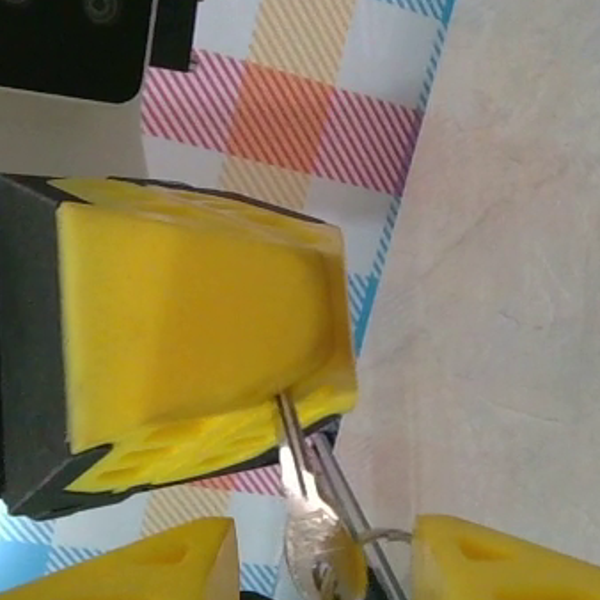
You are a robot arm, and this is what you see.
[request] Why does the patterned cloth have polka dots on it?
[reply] It doesn't; it's checked.
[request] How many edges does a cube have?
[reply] A cube has twelve edges.
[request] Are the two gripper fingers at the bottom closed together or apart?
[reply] They are apart, with a clear gap between them.
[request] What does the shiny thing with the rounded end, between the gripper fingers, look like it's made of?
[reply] It looks like it's made of metal.
